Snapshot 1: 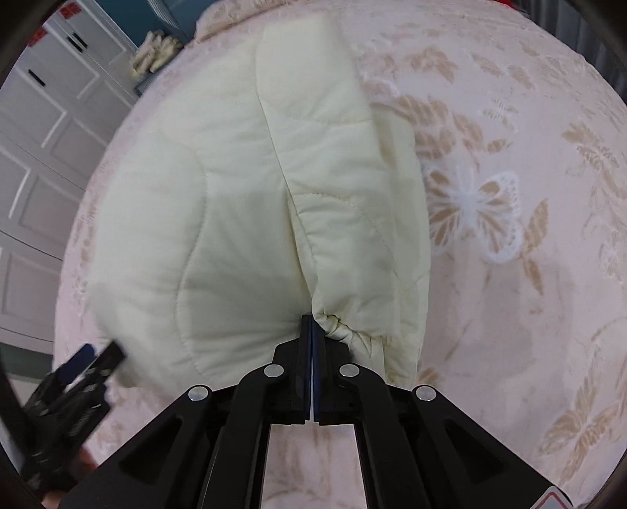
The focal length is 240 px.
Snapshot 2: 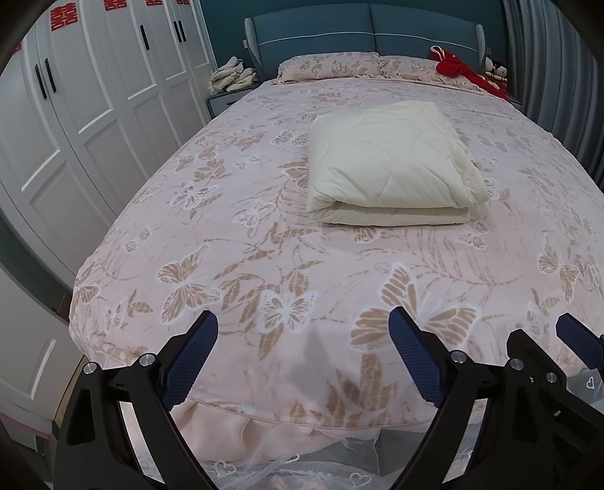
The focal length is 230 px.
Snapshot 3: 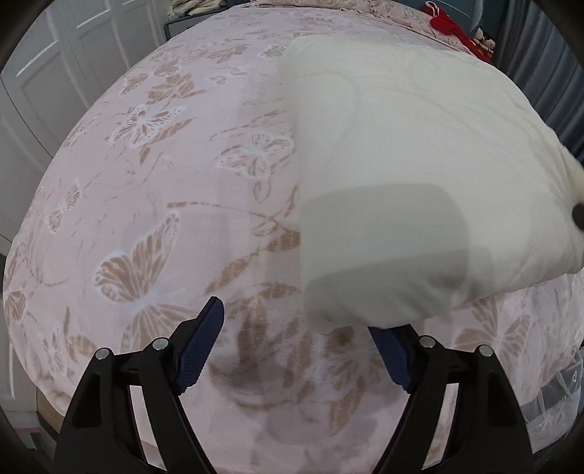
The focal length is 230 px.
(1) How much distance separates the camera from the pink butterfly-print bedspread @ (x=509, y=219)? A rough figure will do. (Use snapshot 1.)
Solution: around 142 mm
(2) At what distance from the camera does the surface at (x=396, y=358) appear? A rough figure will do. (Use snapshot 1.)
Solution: around 113 mm
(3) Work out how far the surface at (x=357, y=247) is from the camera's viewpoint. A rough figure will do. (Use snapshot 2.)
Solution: around 307 mm
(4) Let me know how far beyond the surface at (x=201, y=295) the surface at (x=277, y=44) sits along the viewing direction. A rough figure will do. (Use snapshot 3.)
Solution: around 216 mm
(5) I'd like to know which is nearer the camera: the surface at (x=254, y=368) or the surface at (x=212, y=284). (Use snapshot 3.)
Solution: the surface at (x=254, y=368)
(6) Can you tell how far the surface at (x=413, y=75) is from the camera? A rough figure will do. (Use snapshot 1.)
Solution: around 218 mm
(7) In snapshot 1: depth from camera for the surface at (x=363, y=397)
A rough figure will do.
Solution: around 64 mm
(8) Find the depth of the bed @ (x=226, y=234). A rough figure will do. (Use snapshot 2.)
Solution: around 363 mm
